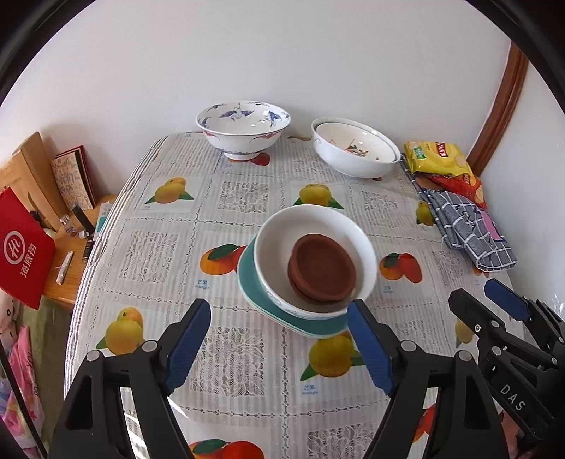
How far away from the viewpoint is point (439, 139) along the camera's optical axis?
47.9 cm

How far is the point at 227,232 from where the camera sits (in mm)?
297

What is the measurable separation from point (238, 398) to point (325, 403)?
91mm

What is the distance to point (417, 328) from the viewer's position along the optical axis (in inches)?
9.48

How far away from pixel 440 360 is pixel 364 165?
0.353m

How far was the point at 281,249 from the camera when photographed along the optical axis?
0.706 ft

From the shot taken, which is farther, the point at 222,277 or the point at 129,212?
the point at 129,212

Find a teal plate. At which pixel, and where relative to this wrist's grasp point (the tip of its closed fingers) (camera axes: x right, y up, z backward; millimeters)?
(249, 282), offset (-30, -2, -82)

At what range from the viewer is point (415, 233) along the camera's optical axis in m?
0.342

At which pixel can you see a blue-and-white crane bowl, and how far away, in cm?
(244, 128), 42.8 cm

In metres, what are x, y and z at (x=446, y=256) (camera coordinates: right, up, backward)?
(0.316, -0.020, -0.321)

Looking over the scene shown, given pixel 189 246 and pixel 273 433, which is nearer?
pixel 273 433

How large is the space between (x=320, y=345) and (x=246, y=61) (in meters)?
0.534

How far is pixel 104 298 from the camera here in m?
0.212

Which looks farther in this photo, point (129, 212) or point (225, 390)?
point (129, 212)

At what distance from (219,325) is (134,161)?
1.829 feet

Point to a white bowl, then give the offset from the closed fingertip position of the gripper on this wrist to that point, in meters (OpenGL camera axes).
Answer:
[278, 240], offset (0.000, 0.040, -0.087)

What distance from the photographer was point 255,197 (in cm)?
33.9

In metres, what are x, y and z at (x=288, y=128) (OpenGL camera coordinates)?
(0.023, 0.289, -0.480)

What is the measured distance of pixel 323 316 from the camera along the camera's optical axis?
0.174 meters
